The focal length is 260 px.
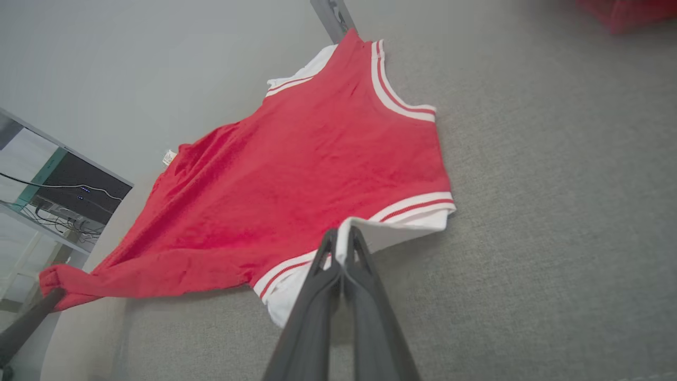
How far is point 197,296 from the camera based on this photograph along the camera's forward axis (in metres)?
0.260

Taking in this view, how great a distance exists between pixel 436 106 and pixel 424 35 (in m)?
0.141

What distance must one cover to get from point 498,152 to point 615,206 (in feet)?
0.233

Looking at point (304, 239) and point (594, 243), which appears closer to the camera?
point (594, 243)

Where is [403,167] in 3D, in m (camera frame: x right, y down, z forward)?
(0.051, -0.034, 0.203)

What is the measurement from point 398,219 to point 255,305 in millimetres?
138

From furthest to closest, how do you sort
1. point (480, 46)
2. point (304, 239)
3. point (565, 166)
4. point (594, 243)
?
1. point (480, 46)
2. point (304, 239)
3. point (565, 166)
4. point (594, 243)

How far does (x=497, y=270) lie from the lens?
0.486ft

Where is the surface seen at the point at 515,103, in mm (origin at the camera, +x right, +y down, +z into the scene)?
(133, -80, 191)

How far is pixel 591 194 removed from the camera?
0.465ft

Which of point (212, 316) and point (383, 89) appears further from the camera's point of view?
point (383, 89)

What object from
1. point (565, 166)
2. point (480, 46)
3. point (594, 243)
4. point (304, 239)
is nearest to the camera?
point (594, 243)

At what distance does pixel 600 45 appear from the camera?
17.9cm

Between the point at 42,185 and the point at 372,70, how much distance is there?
6.734 feet

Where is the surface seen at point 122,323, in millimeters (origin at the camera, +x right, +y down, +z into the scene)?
(-255, 133, 303)

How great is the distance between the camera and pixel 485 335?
0.448 feet

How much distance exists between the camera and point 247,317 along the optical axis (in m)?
0.218

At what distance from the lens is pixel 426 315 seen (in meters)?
0.156

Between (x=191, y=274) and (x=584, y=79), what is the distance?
35.4cm

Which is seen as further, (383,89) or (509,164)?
(383,89)

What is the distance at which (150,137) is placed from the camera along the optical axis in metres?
0.855

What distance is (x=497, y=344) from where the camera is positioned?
13.2cm

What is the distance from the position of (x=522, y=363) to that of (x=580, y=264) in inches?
2.32
